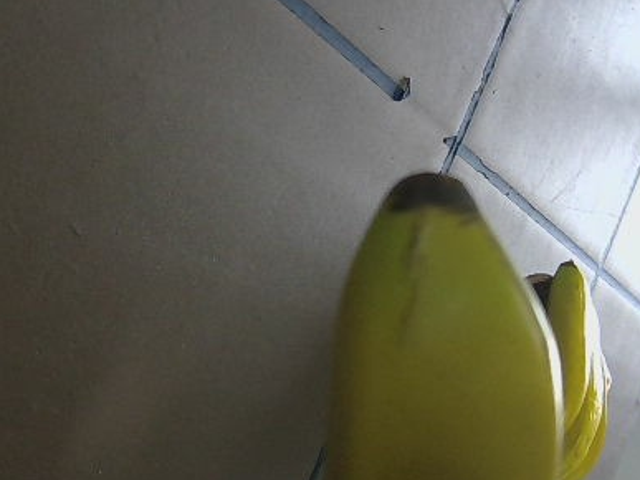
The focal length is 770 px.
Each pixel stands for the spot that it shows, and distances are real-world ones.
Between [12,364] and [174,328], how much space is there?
9.5 centimetres

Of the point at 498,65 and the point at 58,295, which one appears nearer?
the point at 58,295

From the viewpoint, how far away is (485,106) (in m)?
0.620

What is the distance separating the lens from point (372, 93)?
0.510 meters

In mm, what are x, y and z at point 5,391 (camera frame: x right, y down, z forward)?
(-150, 72, 373)

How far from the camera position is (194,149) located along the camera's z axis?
16.24 inches

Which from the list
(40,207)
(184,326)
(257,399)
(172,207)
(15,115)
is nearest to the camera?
(15,115)

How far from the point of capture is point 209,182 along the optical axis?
0.428 m

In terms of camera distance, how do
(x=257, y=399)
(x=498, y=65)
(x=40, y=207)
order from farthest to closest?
(x=498, y=65)
(x=257, y=399)
(x=40, y=207)

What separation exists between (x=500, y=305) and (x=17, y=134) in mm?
292

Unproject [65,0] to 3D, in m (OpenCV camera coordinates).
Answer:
(-0.113, -0.106, 0.333)

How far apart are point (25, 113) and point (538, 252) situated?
0.564 meters

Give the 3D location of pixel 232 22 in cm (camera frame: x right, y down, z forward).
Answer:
(-4.7, -11.7, 40.5)

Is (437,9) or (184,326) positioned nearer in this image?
(184,326)

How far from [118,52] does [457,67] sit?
294mm

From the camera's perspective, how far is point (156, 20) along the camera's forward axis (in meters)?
0.370

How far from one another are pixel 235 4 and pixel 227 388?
23.6 cm

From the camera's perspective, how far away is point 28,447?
39.3 cm

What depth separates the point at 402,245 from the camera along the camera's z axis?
9.8 cm

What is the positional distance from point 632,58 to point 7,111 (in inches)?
27.07

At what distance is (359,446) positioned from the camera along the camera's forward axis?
0.104 metres

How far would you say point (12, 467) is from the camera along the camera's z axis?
0.390 metres

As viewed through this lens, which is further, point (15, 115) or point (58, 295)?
point (58, 295)
